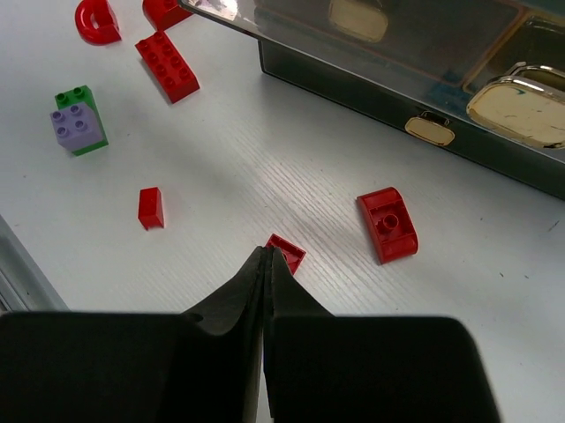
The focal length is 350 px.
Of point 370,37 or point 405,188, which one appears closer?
point 370,37

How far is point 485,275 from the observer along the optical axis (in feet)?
0.984

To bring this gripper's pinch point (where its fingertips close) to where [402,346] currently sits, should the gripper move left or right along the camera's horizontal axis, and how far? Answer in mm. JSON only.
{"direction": "right", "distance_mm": 17}

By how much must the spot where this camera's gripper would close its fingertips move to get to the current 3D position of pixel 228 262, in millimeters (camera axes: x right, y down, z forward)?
(-41, 23, 153)

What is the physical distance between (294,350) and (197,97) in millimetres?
343

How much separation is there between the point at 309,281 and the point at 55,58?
337 millimetres

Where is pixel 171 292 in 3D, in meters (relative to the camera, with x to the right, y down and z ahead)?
(-0.095, 0.065, 0.296)

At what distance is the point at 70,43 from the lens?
1.151 ft

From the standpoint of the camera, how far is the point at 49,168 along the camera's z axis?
12.64 inches

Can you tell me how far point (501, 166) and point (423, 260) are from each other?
112mm

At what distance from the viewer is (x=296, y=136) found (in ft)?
1.077

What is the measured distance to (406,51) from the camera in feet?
0.783

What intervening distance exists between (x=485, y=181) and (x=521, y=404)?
190mm

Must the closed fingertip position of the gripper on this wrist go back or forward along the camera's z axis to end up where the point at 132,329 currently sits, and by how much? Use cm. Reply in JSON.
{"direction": "back", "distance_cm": 11.7}

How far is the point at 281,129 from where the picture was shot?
0.330 metres

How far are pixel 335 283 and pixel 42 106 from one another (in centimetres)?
32.8

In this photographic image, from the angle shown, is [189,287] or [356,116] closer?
[189,287]

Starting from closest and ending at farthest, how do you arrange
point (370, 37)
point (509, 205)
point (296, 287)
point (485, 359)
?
point (296, 287) < point (370, 37) < point (485, 359) < point (509, 205)

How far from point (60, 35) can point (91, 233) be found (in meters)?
0.215

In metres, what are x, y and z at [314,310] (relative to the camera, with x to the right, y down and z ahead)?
(0.008, 0.022, 0.082)

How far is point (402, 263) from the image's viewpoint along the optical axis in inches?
11.89

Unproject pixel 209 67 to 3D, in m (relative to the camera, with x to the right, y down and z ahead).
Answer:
(-0.073, -0.150, 0.345)

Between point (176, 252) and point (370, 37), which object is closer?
point (370, 37)

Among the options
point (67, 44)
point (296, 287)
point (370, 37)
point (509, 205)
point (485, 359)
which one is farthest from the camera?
point (67, 44)

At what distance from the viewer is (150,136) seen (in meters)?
0.328

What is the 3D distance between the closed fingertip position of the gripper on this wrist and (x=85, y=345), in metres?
0.118

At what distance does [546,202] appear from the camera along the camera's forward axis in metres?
0.315
